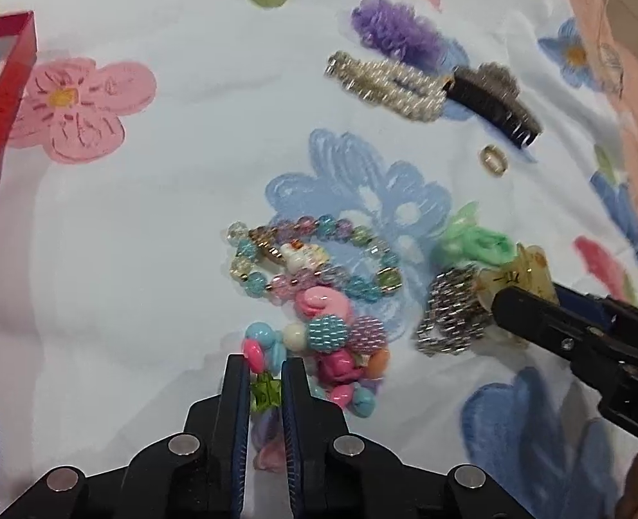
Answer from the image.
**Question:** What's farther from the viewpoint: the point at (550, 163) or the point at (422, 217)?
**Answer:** The point at (550, 163).

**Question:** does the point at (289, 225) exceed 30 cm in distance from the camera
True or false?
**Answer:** False.

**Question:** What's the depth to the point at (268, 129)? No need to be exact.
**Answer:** Approx. 19 cm.

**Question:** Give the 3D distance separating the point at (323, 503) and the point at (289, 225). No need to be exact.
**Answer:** Approx. 12 cm.

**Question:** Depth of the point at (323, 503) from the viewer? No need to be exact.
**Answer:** Approx. 7 cm.

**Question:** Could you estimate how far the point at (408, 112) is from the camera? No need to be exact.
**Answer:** Approx. 25 cm.

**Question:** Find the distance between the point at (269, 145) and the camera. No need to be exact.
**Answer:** Approx. 18 cm.

